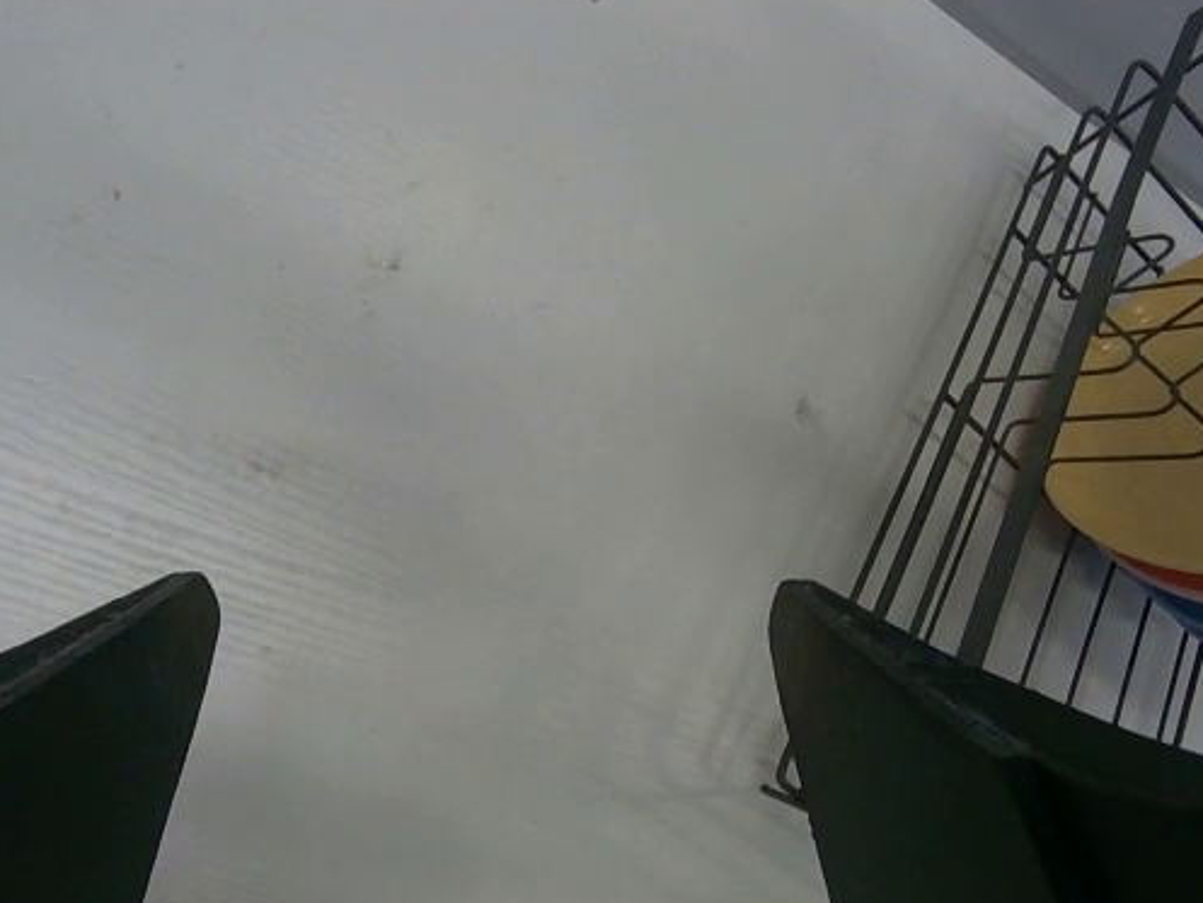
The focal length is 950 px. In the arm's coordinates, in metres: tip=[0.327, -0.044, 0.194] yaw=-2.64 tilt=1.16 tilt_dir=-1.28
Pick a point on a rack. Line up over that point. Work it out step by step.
Rack: at (1104, 654)
Going straight down, the gripper lands at: (272, 648)
Error right in the image ≈ 0.408 m
Error up in the image ≈ 0.007 m
Image right, in the arm's axes = (cos(yaw), sin(yaw)) = (cos(-2.64), sin(-2.64)) = (-0.877, -0.481)
Image up, in the arm's axes = (-sin(yaw), cos(yaw)) = (0.481, -0.877)
Move = error right * image right + error up * image up = 0.408 * (-0.877, -0.481) + 0.007 * (0.481, -0.877) = (-0.354, -0.202) m
New position = tip + move = (0.327, -0.044) + (-0.354, -0.202) = (-0.027, -0.246) m
Distance to move = sqrt((-0.354)^2 + (-0.202)^2) = 0.408 m
Lined up already (within 0.02 m)? 0.408 >= 0.02, so no
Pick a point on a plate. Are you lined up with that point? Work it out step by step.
Plate: at (1196, 485)
Going straight down, the gripper lands at: (272, 648)
Error right in the image ≈ 0.366 m
Error up in the image ≈ 0.074 m
Image right, in the arm's axes = (cos(yaw), sin(yaw)) = (cos(-2.64), sin(-2.64)) = (-0.877, -0.481)
Image up, in the arm's axes = (-sin(yaw), cos(yaw)) = (0.481, -0.877)
Move = error right * image right + error up * image up = 0.366 * (-0.877, -0.481) + 0.074 * (0.481, -0.877) = (-0.285, -0.241) m
New position = tip + move = (0.327, -0.044) + (-0.285, -0.241) = (0.042, -0.285) m
Distance to move = sqrt((-0.285)^2 + (-0.241)^2) = 0.373 m
Lined up (within 0.02 m)? 0.373 >= 0.02, so no
